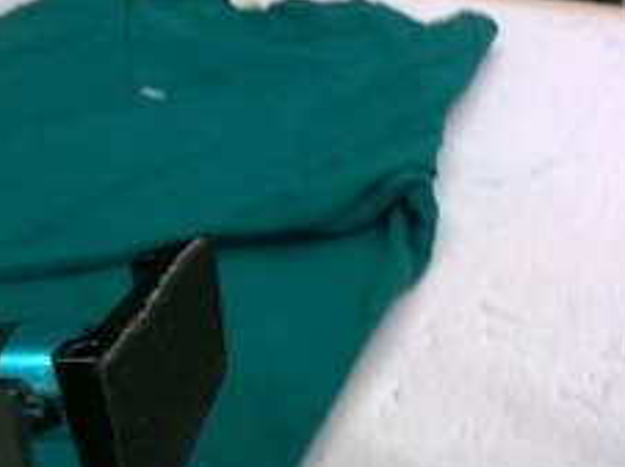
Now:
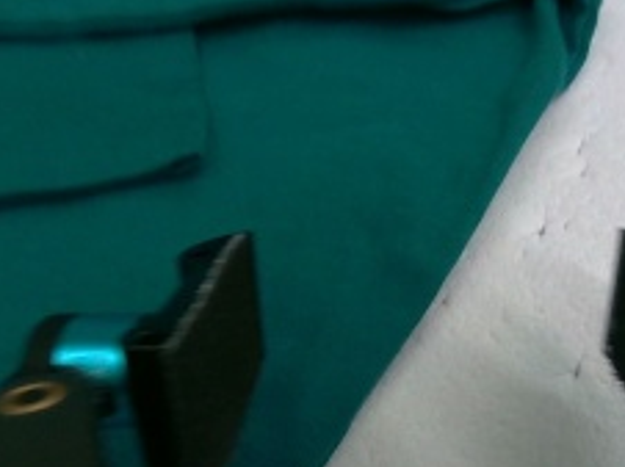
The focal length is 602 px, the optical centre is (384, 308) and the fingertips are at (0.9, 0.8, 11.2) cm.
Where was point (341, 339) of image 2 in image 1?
out of view
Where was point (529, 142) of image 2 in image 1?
[388, 326]
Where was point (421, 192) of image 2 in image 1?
[300, 373]
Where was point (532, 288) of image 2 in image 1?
[386, 440]
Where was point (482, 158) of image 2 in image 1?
[344, 342]
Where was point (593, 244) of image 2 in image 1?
[434, 400]
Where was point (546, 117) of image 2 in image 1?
[395, 306]
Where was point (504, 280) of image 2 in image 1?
[365, 435]
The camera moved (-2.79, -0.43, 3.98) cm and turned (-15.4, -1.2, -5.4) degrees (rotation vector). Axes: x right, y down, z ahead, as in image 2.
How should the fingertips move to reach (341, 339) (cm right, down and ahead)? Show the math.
Same point in image 1: out of view, so can't triangulate
Depth ~ 11.7 cm
Right of the camera = (x - centre x) * depth / focal length = (341 - 384) * 11.7 / 602 = -0.8 cm
Down from the camera = (y - centre y) * depth / focal length = (339 - 308) * 11.7 / 602 = 0.6 cm
Offset = (right, down, depth) - fingertips = (-0.8, 0.6, 11.7) - (0.9, 0.8, 11.2) = (-1.7, -0.2, 0.5) cm
Would the fingertips close on that exact spot? maybe
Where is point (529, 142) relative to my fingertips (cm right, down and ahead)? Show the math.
Same point in image 1: (388, 326)
Lens distortion: small
With the camera's turn undone = (388, 326) rotated by (15.4, 1.2, 5.4) degrees = (407, 163)
Parallax in x = 407 - 529 = -122 px
Pixels from centre = 407 - 384 = 23 px
Depth = (focal length * move right - pixels from centre * move ahead) / parallax = (602 * (-2.79) - 23 * 3.98) / (-122) = (-1679.58 - 91.54) / (-122) = -1771.12 / (-122) = 14.5 cm
Right of the camera = (x - centre x) * depth / focal length = (529 - 384) * 14.5 / 602 = 3.5 cm
Down from the camera = (y - centre y) * depth / focal length = (142 - 308) * 14.5 / 602 = -4.0 cm
Offset = (right, down, depth) - fingertips = (3.5, -4.0, 14.5) - (0.9, 0.8, 11.2) = (2.6, -4.8, 3.3) cm
Would the fingertips close on that exact spot? no
